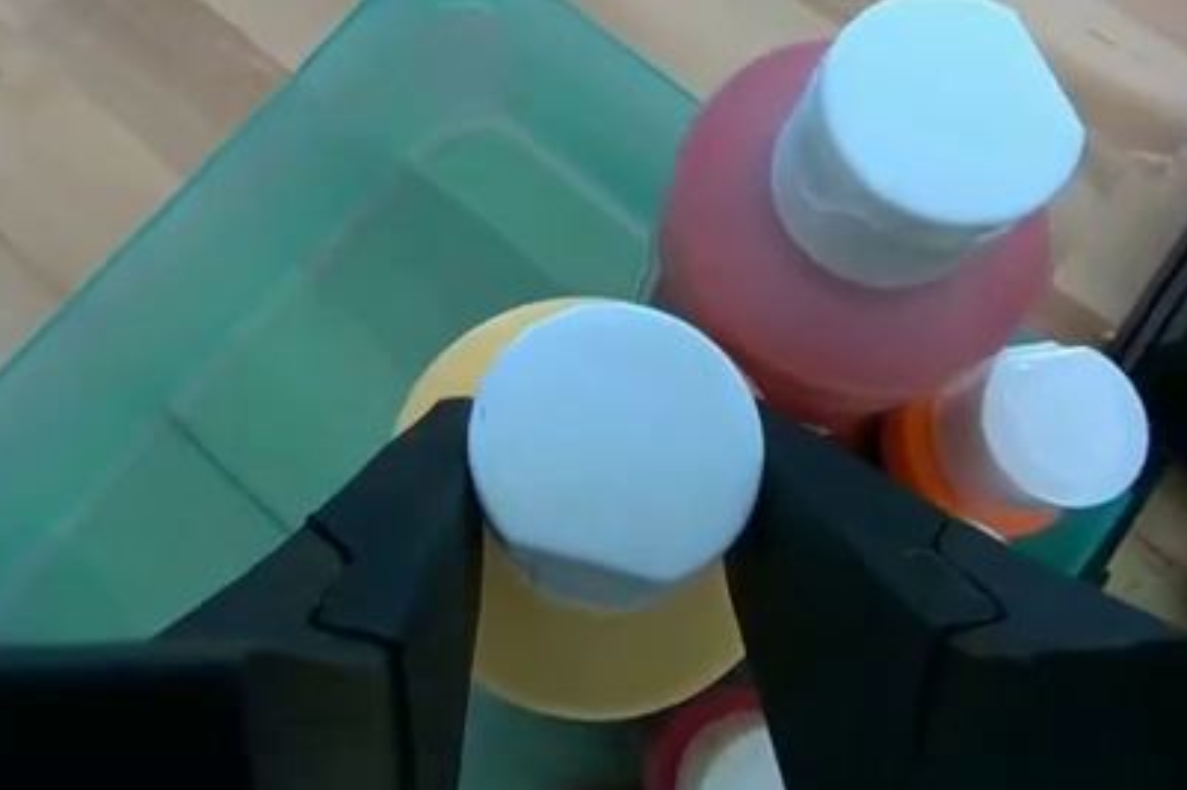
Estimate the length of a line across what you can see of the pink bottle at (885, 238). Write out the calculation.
True size ≈ 4.6 cm
Opposite edges: (773, 50), (966, 372)
Size in the image = √((966 − 773)² + (372 − 50)²) = 375 px
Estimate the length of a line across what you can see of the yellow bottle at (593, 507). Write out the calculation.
True size ≈ 2.6 cm
Opposite edges: (486, 540), (758, 457)
Size in the image = √((758 − 486)² + (540 − 457)²) = 284 px
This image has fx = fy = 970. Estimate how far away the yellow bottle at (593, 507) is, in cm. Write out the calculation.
Depth = focal length × true size ÷ size in the image = 970 × 2.6 ÷ 284 = 8.9 cm
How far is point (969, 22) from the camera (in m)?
0.10
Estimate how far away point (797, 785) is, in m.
0.08
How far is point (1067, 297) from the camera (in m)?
0.26
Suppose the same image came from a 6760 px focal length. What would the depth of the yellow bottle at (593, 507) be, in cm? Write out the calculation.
Depth = focal length × true size ÷ size in the image = 6760 × 2.6 ÷ 284 = 61.9 cm
